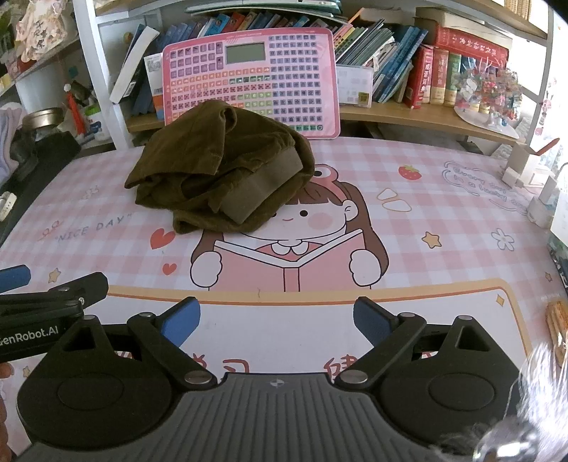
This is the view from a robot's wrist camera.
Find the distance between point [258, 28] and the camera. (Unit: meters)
Somewhere near 0.377m.
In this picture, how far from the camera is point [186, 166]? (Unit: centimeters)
27.7cm or so.
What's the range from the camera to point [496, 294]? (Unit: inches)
About 8.2in.
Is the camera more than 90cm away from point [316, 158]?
No
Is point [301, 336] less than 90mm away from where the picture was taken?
No
